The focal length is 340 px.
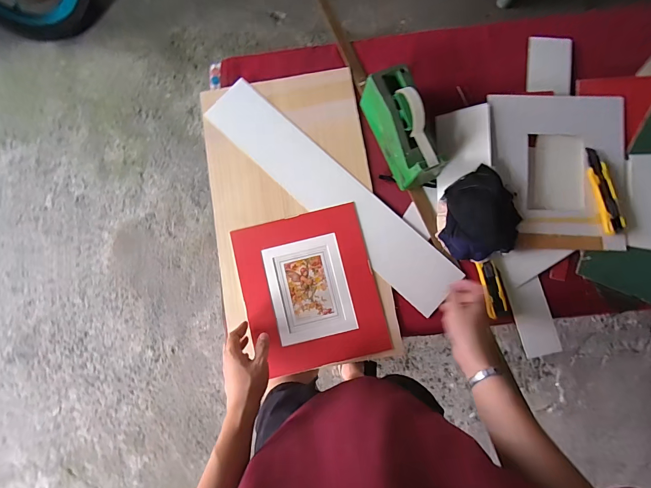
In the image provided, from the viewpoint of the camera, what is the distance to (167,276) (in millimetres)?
1395

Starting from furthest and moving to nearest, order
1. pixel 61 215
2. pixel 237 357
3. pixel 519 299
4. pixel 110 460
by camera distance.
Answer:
pixel 61 215 > pixel 110 460 > pixel 519 299 > pixel 237 357

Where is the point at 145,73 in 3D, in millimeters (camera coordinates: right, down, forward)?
(-795, -753, 1506)

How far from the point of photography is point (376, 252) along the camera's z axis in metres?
0.649

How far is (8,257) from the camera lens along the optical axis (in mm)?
1427

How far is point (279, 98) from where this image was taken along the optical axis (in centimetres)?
68.8

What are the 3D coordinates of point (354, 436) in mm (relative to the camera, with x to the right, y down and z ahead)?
(33, 222, 392)

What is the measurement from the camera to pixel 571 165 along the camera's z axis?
63.6 cm

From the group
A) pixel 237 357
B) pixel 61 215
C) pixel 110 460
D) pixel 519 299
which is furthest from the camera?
pixel 61 215

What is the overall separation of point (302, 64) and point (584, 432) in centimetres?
162.3

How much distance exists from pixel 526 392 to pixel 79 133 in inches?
85.27

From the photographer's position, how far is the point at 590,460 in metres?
1.280

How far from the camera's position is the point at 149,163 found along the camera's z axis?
147.9 centimetres

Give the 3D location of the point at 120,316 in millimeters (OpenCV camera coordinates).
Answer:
(-836, 295, 1386)

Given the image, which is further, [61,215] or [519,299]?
[61,215]

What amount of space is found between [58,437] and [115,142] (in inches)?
48.38

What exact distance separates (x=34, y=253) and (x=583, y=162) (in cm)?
188.6

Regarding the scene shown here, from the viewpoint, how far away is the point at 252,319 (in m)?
0.637

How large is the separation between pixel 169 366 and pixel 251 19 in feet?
5.078

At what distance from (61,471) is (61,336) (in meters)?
0.523

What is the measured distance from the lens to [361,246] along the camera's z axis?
2.146 feet

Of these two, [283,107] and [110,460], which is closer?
[283,107]
